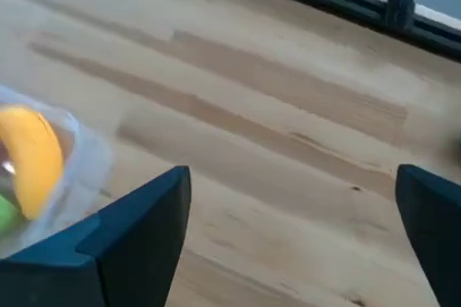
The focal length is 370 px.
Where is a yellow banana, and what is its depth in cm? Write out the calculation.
Location: (18, 124)
Edge pixels: (10, 105), (48, 195)
Size in the image = sqrt((48 - 10)^2 + (195 - 105)^2) = 98 px
Actual size ≈ 8.2 cm
Depth = focal length * actual size / size in the image = 370 * 8.2 / 98 = 31.0 cm
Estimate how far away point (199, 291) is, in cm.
29.2
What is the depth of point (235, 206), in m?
0.31
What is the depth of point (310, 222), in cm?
30.6
